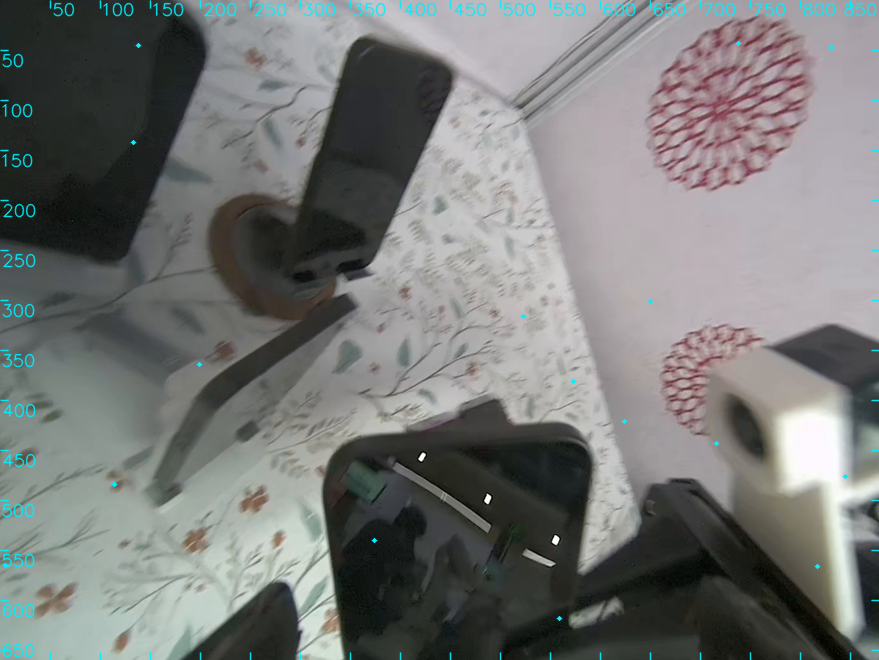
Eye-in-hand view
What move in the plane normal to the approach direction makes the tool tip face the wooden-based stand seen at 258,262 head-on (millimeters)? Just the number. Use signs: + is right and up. [-170, +11]
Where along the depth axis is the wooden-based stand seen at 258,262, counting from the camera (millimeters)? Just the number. 304
